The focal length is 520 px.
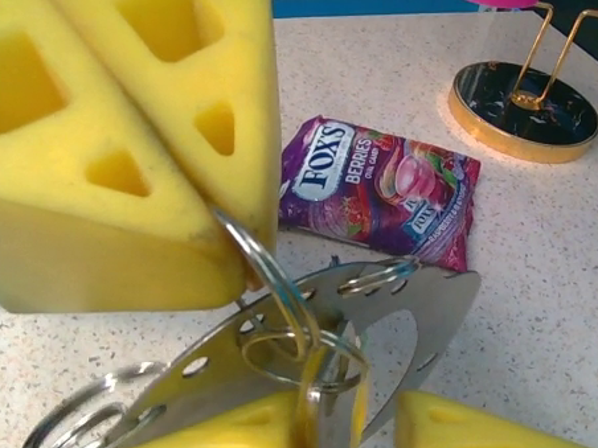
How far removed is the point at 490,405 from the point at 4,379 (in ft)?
0.905

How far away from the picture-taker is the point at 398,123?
50.0 centimetres

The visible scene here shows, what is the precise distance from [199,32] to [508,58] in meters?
0.648

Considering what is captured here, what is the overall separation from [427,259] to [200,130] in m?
0.326

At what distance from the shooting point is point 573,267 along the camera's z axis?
1.277ft

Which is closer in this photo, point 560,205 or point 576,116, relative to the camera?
point 560,205

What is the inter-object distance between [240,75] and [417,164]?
0.359 metres

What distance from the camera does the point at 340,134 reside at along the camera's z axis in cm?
42.6

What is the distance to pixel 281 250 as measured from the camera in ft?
1.226

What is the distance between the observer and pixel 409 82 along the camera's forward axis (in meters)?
0.557

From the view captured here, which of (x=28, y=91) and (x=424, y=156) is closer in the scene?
(x=28, y=91)

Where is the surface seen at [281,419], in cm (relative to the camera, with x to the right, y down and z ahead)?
(-0.3, 3.0, 7.9)

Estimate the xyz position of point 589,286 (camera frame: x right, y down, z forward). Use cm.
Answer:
(22.2, 4.8, 37.8)

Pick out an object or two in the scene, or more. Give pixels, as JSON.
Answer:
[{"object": "key", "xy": [334, 431]}]

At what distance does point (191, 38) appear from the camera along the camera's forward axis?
0.224 feet

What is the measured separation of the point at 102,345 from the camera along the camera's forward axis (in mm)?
311

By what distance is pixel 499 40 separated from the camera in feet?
2.164

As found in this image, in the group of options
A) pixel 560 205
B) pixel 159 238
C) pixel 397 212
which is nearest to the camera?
pixel 159 238
